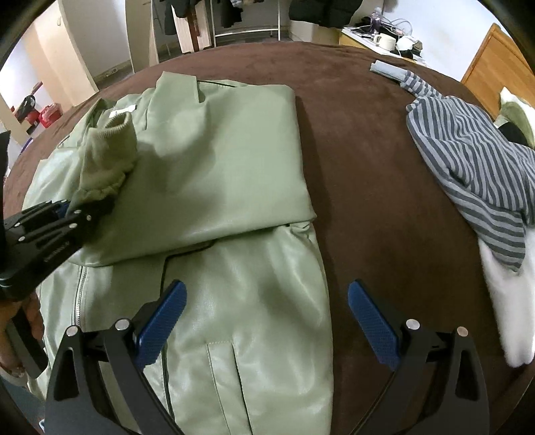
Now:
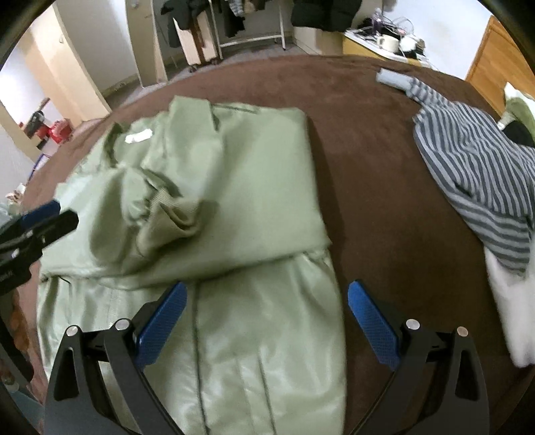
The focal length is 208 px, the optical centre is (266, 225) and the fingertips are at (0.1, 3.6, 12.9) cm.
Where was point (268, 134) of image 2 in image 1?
[253, 106]
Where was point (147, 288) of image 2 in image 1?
[114, 265]
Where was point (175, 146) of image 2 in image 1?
[157, 119]
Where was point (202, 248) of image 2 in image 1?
[175, 221]
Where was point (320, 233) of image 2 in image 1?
[304, 205]
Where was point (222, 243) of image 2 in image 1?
[197, 216]
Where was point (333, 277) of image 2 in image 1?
[318, 256]
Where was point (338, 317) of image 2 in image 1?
[323, 302]
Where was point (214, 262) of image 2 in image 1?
[187, 236]
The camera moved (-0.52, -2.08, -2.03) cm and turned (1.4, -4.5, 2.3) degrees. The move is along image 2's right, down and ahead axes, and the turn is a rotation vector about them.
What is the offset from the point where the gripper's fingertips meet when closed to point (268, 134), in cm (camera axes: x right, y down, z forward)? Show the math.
Match in image 1: (253, 106)
Lens distortion: too large to triangulate
Depth by eye ≈ 24.4 cm
Right of the camera ≈ 0.1 cm
Down from the camera ≈ -11.5 cm
Offset = (right, down, depth) − fingertips = (0.1, -11.5, 24.4) − (0.1, 3.6, 12.9) = (0.0, -15.1, 11.5) cm
Between the fingers? no
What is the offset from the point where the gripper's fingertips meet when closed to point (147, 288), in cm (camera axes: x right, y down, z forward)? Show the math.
Match in image 1: (114, 265)
Lens distortion: too large to triangulate
Depth by eye ≈ 21.1 cm
Right of the camera ≈ -14.3 cm
Down from the camera ≈ 7.6 cm
Offset = (right, down, depth) − fingertips = (-14.3, 7.6, 21.1) − (0.1, 3.6, 12.9) = (-14.4, 4.0, 8.2) cm
Between the fingers? no
